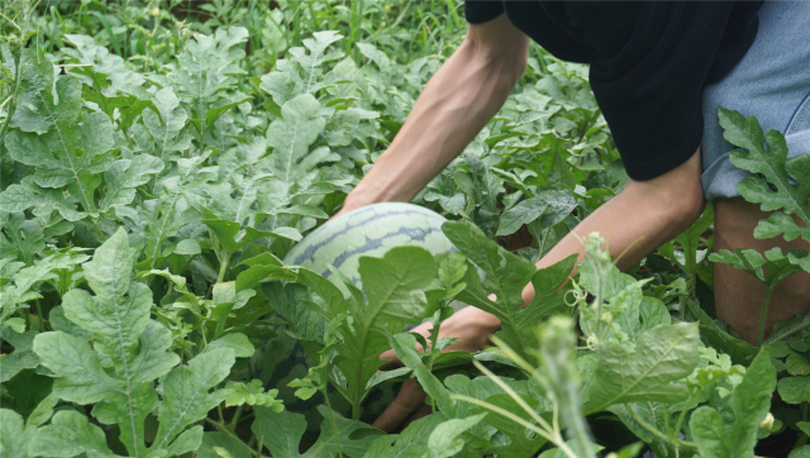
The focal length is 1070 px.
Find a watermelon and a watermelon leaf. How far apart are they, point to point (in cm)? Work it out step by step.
Watermelon: pixel (368, 238), depth ≈ 140.3 cm
Watermelon leaf: pixel (373, 313), depth ≈ 110.4 cm
Difference across the image ≈ 7.6 cm
Depth difference = 140.3 − 110.4 = 29.9 cm
Distance = √(difference across the image² + depth difference²) = √(7.6² + 29.9²) = 30.9 cm
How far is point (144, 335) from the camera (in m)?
1.091
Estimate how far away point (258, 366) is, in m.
1.342
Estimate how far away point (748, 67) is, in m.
1.337
